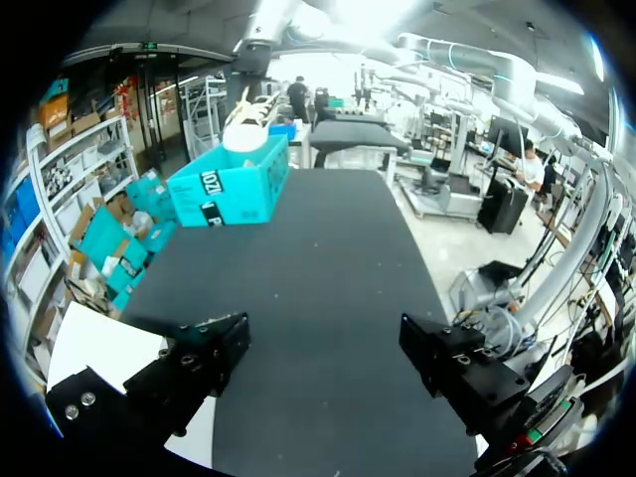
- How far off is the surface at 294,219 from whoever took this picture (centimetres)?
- 54.9 cm.
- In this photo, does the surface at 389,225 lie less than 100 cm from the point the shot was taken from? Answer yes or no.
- Yes.
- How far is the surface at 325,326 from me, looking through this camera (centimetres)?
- 31.8 cm.
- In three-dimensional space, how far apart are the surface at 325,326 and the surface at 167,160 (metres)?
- 4.282 m.
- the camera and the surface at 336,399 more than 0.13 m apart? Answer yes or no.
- Yes.
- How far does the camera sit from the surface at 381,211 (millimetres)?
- 582 mm.
